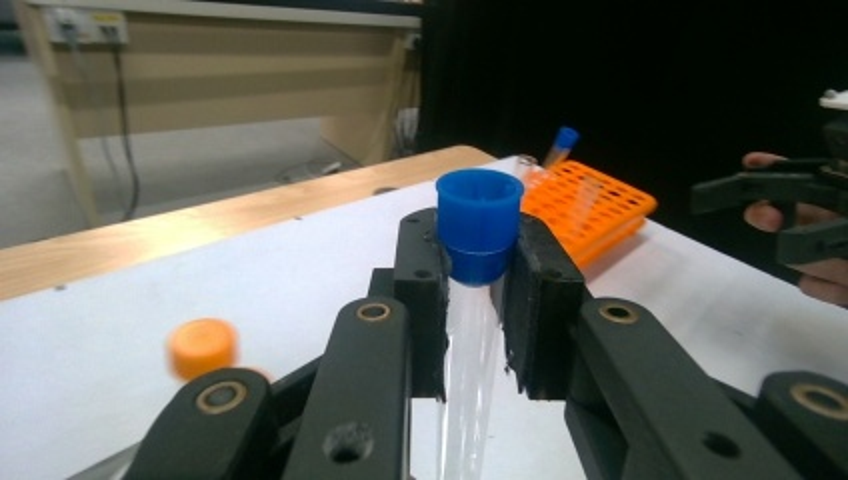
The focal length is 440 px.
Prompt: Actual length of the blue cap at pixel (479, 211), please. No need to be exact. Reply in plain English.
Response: The span of the blue cap at pixel (479, 211) along its longest direction is 3 cm.

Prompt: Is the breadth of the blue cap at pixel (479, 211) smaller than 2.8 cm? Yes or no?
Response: yes

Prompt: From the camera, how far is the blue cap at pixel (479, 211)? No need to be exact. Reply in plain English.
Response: The distance between the lens and the blue cap at pixel (479, 211) is 9 cm.

